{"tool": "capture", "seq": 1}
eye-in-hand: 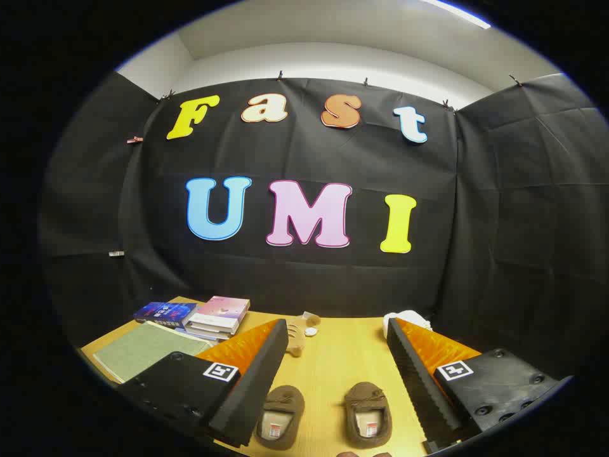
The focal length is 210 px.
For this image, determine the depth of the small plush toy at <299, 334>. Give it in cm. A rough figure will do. 56
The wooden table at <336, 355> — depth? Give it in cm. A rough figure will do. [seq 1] 50
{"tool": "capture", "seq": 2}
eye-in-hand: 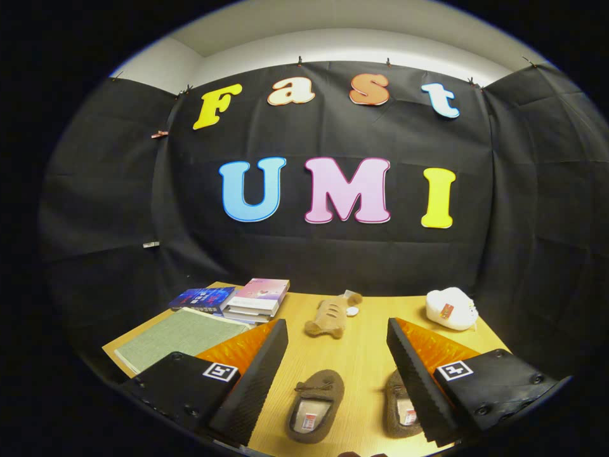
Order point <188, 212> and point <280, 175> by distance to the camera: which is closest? point <280, 175>
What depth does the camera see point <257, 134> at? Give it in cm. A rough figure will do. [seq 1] 88
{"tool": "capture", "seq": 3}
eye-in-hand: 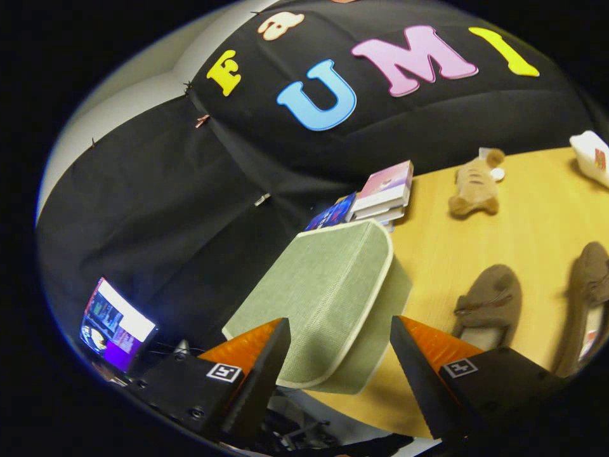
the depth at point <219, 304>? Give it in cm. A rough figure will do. 94
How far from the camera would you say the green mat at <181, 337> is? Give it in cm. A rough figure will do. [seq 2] 41
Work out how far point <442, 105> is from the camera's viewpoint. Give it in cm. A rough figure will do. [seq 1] 90
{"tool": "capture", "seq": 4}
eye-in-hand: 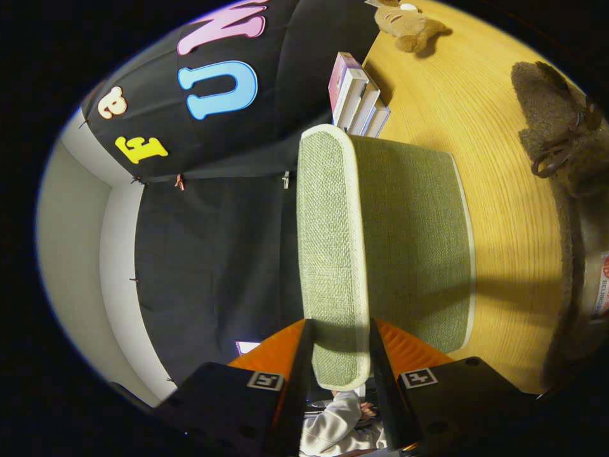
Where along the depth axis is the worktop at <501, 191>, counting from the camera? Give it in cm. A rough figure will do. 12
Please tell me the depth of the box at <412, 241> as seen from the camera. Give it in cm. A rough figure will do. 15
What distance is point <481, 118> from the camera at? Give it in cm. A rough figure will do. 13
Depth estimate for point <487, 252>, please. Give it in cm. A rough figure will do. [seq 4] 15
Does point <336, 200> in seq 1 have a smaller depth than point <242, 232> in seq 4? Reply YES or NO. YES
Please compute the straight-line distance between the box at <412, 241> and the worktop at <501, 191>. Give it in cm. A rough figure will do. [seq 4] 11
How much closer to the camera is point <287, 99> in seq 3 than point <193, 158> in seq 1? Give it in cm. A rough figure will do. 14
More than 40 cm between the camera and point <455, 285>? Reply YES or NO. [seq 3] NO
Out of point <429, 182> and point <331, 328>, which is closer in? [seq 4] point <331, 328>
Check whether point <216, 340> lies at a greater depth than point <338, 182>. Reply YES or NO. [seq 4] YES
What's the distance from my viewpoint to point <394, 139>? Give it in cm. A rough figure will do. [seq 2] 78
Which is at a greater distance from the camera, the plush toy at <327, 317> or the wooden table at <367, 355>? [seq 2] plush toy
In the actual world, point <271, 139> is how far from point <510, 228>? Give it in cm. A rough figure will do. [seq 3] 105
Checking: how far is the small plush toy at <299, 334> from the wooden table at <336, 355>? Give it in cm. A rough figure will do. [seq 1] 13
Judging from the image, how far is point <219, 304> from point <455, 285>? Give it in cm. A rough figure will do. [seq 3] 102
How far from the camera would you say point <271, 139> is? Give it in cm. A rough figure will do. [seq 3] 97
